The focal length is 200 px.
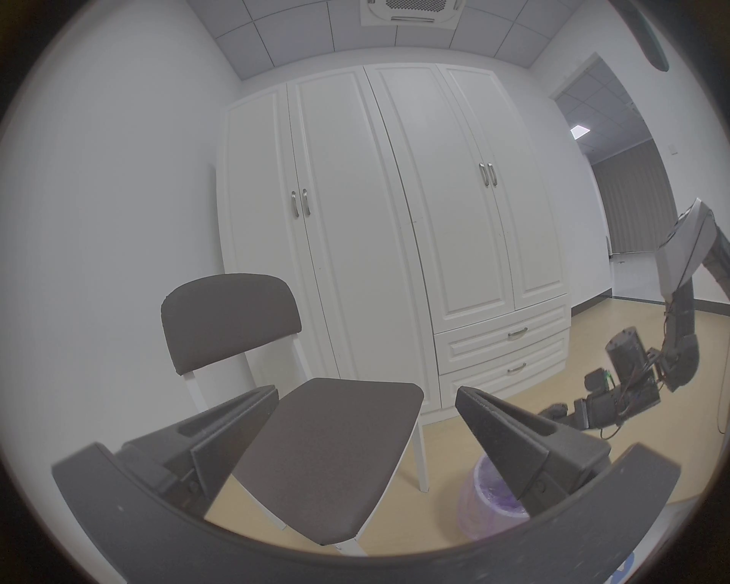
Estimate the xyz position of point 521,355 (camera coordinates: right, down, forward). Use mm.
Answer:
(737, 294, 747)

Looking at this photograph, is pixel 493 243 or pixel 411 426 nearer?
pixel 411 426

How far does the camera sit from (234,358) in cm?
89.7

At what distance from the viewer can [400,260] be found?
0.722m

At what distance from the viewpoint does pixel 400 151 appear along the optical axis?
68.3cm

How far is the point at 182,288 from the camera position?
34.4 centimetres

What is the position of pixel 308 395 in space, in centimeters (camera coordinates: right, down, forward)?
(-15.4, 27.9, 49.0)

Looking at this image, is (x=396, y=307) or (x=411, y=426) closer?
(x=411, y=426)

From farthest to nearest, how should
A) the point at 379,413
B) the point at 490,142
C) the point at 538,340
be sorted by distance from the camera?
the point at 538,340 → the point at 490,142 → the point at 379,413

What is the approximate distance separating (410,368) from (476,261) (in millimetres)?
509

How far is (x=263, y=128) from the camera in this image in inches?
26.48

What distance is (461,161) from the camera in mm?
683

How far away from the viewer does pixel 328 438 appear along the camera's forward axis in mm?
312

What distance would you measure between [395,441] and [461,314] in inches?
23.11

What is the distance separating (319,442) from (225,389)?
2.617 feet

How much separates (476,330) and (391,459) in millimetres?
648

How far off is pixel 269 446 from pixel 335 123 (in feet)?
3.565

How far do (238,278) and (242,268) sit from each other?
0.305 metres

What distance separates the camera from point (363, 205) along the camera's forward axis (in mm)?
705

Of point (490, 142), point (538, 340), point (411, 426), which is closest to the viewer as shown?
point (411, 426)

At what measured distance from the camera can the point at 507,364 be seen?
0.752 meters

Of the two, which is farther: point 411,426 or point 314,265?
point 314,265

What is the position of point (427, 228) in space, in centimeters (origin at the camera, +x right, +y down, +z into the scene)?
(24.1, -24.5, 71.1)
